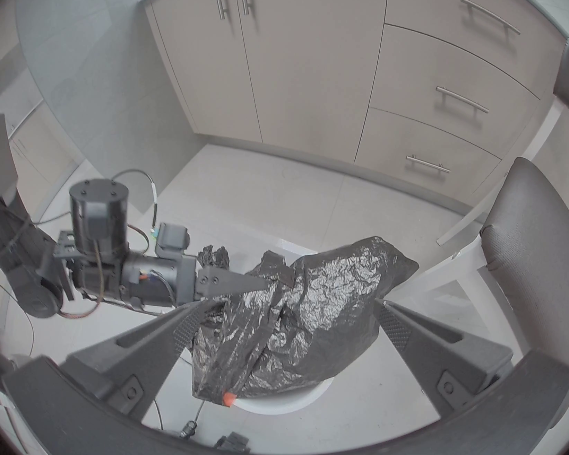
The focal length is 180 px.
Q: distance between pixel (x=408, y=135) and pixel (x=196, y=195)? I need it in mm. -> distance from pixel (x=408, y=135) to pixel (x=196, y=195) is roughly 827 mm
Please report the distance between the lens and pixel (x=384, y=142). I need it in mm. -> Pixel (x=384, y=142) is at a depth of 473 mm.
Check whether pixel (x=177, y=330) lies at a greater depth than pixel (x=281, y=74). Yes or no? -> no
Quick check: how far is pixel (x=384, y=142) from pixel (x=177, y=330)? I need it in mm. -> The Euclidean distance from pixel (x=384, y=142) to pixel (x=177, y=330) measures 622 mm.
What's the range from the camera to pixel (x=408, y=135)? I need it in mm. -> The distance between the lens and pixel (x=408, y=135) is 413 mm.
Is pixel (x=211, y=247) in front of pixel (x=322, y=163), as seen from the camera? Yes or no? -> yes
